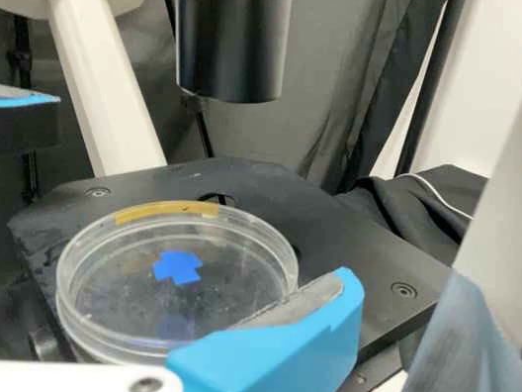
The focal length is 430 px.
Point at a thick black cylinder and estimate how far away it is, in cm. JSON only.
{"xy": [232, 33], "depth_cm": 16.6}
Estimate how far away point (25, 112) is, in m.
0.213
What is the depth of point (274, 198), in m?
0.279
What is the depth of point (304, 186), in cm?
29.9
